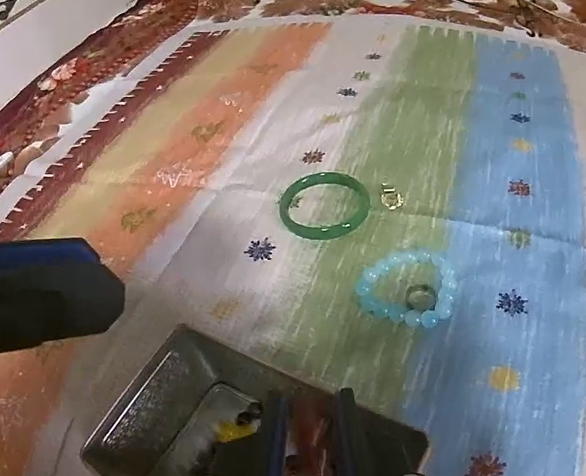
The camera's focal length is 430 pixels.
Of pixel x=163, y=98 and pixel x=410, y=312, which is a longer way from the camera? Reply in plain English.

It's pixel x=163, y=98.

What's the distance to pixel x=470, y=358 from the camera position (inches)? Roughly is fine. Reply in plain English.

Somewhere near 10 inches.

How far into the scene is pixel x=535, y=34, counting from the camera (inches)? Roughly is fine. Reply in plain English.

It's roughly 22 inches from the lens.

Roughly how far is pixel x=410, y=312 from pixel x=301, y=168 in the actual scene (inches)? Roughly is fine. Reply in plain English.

7 inches

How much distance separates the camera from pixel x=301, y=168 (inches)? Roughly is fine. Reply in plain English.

Its depth is about 16 inches.

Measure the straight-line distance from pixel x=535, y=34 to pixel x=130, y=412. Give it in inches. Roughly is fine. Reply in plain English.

My estimate is 29 inches.

